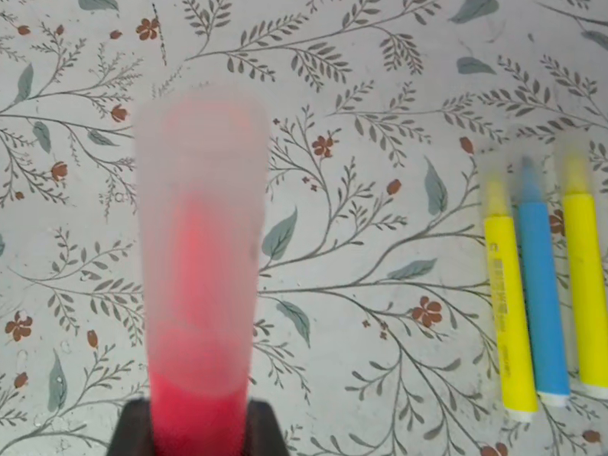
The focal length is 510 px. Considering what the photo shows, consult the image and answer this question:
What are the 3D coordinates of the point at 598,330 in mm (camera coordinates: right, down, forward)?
(147, 45, 314)

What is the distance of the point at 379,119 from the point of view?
333 millimetres

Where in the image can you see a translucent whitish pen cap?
[201, 184]

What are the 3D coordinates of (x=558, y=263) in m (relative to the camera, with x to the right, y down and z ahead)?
(0.138, 0.015, 0.331)

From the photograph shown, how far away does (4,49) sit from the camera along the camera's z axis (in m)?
0.320

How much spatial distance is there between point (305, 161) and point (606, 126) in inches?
6.96

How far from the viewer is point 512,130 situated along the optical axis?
337 mm

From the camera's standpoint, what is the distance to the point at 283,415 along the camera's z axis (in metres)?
0.311

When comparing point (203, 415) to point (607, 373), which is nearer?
point (203, 415)

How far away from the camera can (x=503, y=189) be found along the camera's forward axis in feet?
1.057

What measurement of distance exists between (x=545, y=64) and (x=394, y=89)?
0.092 metres

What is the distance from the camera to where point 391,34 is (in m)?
0.340

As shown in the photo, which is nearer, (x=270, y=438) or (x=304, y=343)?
(x=270, y=438)

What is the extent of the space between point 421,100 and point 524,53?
7.0cm

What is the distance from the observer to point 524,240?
0.322m

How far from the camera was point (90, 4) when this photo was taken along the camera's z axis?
0.328 m
